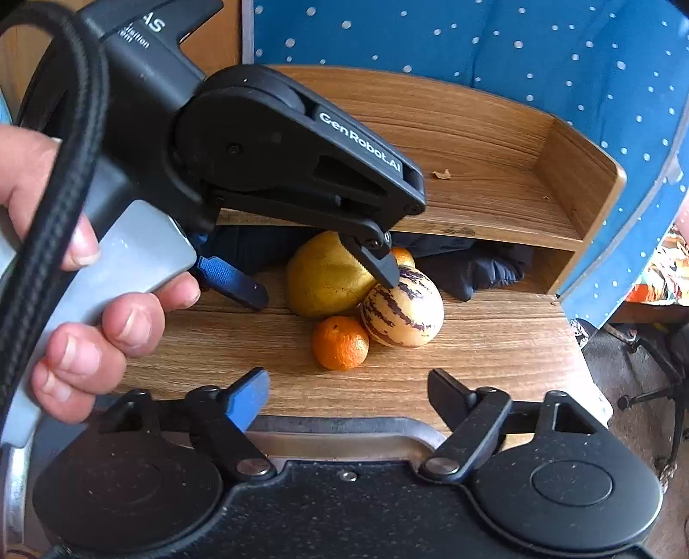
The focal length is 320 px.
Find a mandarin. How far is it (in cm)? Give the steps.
Location: (341, 345)
Endpoints: (311, 341), (369, 345)
Size in the image = √((369 − 311)² + (345 − 341)²) = 58 px
Real size ≈ 3.5 cm
Depth = focal length × real size ÷ size in the image = 320 × 3.5 ÷ 58 = 19.3 cm
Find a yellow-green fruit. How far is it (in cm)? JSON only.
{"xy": [323, 274], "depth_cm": 18.4}
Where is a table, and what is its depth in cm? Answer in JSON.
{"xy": [473, 353], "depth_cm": 21.3}
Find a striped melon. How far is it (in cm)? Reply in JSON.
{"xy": [402, 309], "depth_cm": 17.8}
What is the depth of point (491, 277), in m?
0.233
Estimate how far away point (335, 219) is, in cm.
11.5
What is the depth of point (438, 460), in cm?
5.9
